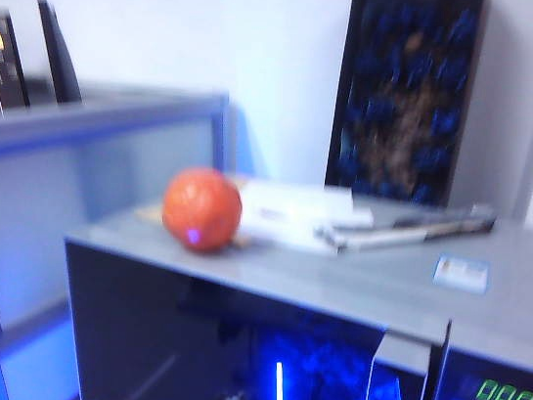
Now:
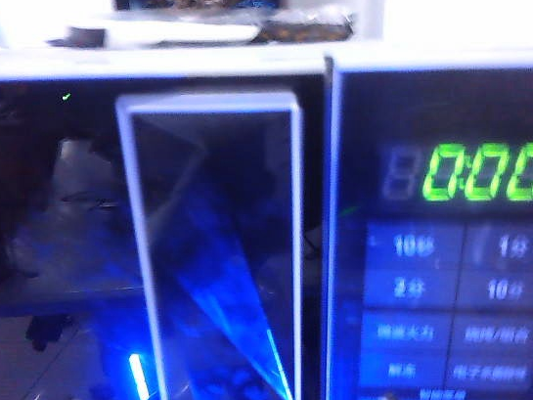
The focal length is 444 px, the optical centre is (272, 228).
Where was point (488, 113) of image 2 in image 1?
[506, 377]
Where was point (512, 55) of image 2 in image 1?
[522, 358]
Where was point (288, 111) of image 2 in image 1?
[425, 374]
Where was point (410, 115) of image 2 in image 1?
[475, 368]
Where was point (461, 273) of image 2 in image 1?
out of view
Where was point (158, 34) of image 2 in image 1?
[370, 239]
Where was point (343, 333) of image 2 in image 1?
out of view
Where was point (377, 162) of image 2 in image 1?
[459, 379]
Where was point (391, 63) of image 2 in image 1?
[470, 348]
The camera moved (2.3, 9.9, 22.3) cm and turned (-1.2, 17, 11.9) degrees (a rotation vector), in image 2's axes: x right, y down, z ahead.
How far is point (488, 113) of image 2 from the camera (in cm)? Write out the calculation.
In image 1: (506, 377)
Lens distortion: small
Corrected for the turn = (506, 377) rotated by (1.2, -17, -11.9) degrees = (378, 319)
Disparity in y = 319 − 113 = 206 px
Pixels from centre = 319 − 228 = 91 px
Depth = (focal length × move down − pixels from centre × move ahead) ÷ disparity = (444 × 9.9 − 91 × 22.3) ÷ 206 = (4395.6 − 2029.3) ÷ 206 = 2366.3 ÷ 206 = 11.5 cm
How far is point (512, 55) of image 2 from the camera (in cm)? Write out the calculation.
In image 1: (522, 358)
Lens distortion: small
Corrected for the turn = (522, 358) rotated by (1.2, -17, -11.9) degrees = (387, 299)
Disparity in y = 299 − 55 = 244 px
Pixels from centre = 299 − 228 = 71 px
Depth = (focal length × move down − pixels from centre × move ahead) ÷ disparity = (444 × 9.9 − 71 × 22.3) ÷ 244 = (4395.6 − 1583.3) ÷ 244 = 2812.3 ÷ 244 = 11.5 cm
